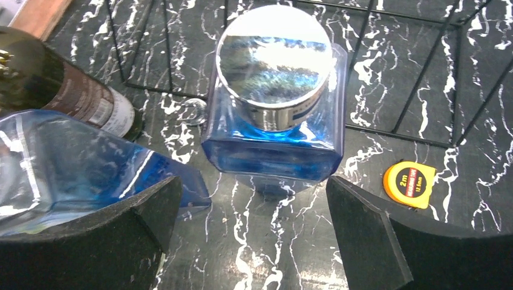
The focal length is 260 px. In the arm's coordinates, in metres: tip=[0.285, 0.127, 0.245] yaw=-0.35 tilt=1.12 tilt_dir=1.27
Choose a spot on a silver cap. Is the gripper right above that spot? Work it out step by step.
Silver cap: at (272, 120)
Spot straight below the gripper: (253, 181)
Gap right in the picture ≈ 0.014 m
Gap up in the picture ≈ 0.011 m
Picture right, in the arm's axes = (cos(yaw), sin(yaw)) = (cos(-0.35), sin(-0.35)) = (0.939, -0.343)
Picture up, in the arm's axes = (-sin(yaw), cos(yaw)) = (0.343, 0.939)
Move = gap right * picture right + gap up * picture up = 0.014 * (0.939, -0.343) + 0.011 * (0.343, 0.939) = (0.017, 0.006) m
Target = tip + move = (0.285, 0.127) + (0.017, 0.006) = (0.302, 0.133) m
Length of the move = sqrt(0.017^2 + 0.006^2) = 0.018 m
Lined up (within 0.02 m)? 0.018 < 0.02, so yes
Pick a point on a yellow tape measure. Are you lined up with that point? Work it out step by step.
Yellow tape measure: at (409, 183)
Spot straight below the gripper: (253, 181)
Gap right in the picture ≈ 0.183 m
Gap up in the picture ≈ 0.017 m
Picture right, in the arm's axes = (cos(yaw), sin(yaw)) = (cos(-0.35), sin(-0.35)) = (0.939, -0.343)
Picture up, in the arm's axes = (-sin(yaw), cos(yaw)) = (0.343, 0.939)
Move = gap right * picture right + gap up * picture up = 0.183 * (0.939, -0.343) + 0.017 * (0.343, 0.939) = (0.178, -0.047) m
Target = tip + move = (0.285, 0.127) + (0.178, -0.047) = (0.463, 0.080) m
Length of the move = sqrt(0.178^2 + (-0.047)^2) = 0.184 m
Lined up (within 0.02 m)? 0.184 >= 0.02, so no
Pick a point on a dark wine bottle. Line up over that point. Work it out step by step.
Dark wine bottle: at (66, 90)
Spot straight below the gripper: (253, 181)
Gap right in the picture ≈ -0.189 m
Gap up in the picture ≈ 0.099 m
Picture right, in the arm's axes = (cos(yaw), sin(yaw)) = (cos(-0.35), sin(-0.35)) = (0.939, -0.343)
Picture up, in the arm's axes = (-sin(yaw), cos(yaw)) = (0.343, 0.939)
Move = gap right * picture right + gap up * picture up = -0.189 * (0.939, -0.343) + 0.099 * (0.343, 0.939) = (-0.144, 0.158) m
Target = tip + move = (0.285, 0.127) + (-0.144, 0.158) = (0.141, 0.285) m
Length of the move = sqrt((-0.144)^2 + 0.158^2) = 0.214 m
Lined up already (within 0.02 m)? 0.214 >= 0.02, so no
